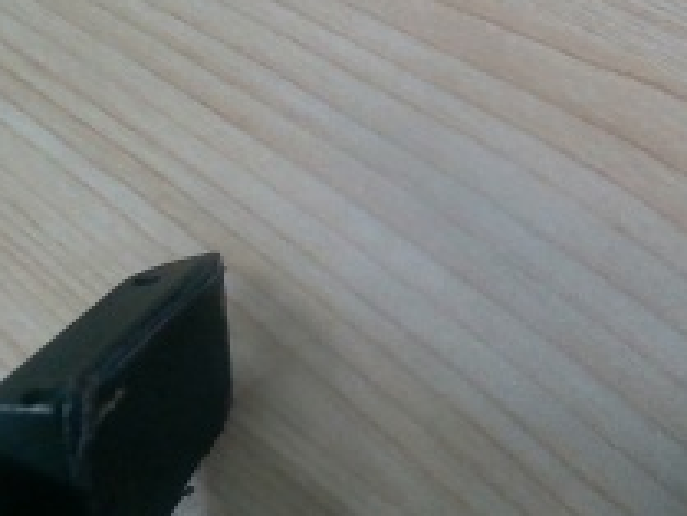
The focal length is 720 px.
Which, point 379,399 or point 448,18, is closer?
point 379,399

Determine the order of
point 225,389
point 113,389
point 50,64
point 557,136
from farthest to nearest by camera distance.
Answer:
point 50,64, point 557,136, point 225,389, point 113,389

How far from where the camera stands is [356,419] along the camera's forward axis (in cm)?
10.1

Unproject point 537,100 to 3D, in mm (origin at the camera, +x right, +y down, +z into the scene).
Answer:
(34, -28, 123)

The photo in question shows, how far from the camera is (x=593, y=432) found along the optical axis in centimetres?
9.5

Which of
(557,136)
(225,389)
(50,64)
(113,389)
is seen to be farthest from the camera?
(50,64)

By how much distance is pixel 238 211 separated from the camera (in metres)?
0.119

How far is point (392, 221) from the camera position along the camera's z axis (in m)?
0.115

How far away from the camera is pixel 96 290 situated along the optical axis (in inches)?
4.55

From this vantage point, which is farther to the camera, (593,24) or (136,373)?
(593,24)

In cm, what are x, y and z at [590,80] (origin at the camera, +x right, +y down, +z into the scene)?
(4.4, -3.2, 12.4)

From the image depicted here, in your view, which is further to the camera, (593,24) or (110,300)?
(593,24)

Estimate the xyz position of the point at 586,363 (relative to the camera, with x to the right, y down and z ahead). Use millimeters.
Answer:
(35, 15, 100)

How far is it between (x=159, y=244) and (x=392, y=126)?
43 millimetres

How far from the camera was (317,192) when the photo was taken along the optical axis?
4.70 inches

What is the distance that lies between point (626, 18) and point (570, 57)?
15mm

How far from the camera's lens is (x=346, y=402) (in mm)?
102

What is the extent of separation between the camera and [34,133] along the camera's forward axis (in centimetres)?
13.2

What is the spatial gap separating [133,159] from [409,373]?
60 mm

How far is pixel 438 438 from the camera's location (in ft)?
0.321

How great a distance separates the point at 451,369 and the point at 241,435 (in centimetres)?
3.1

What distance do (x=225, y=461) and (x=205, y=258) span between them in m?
0.031

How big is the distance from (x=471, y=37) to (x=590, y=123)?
2.8 cm
